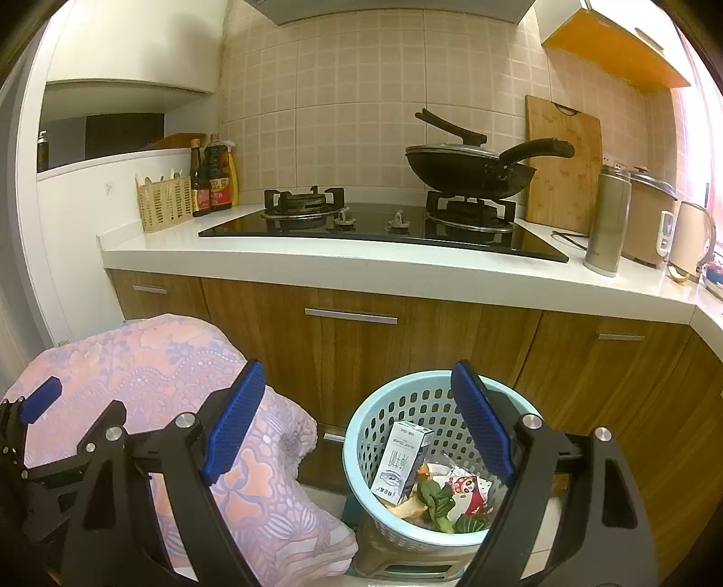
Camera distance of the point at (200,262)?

Roughly 16.9 inches from the viewpoint.

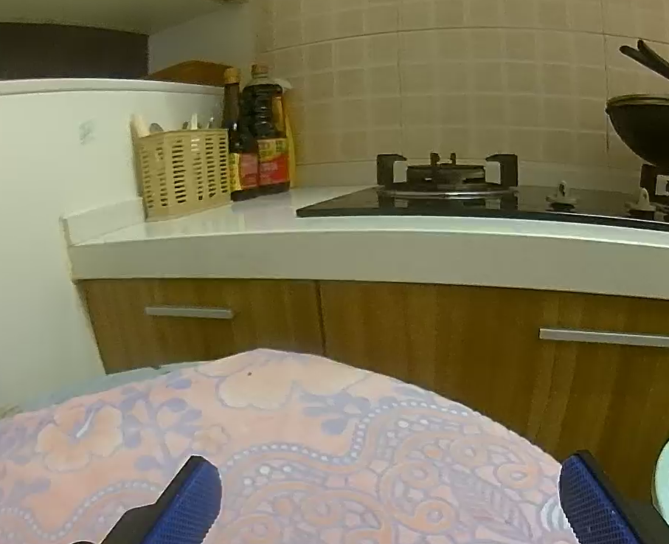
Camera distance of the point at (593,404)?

Roughly 15.5 inches from the viewpoint.

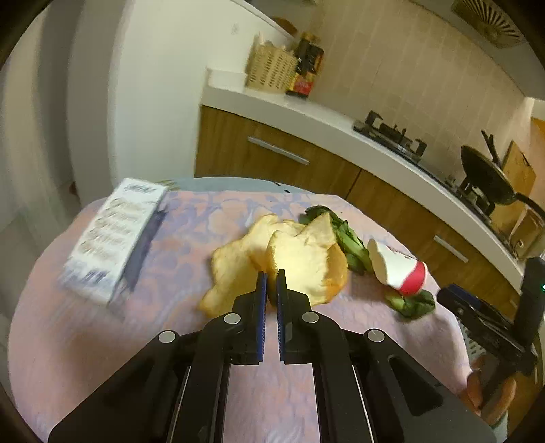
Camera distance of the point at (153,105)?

Roughly 11.7 inches from the viewpoint.

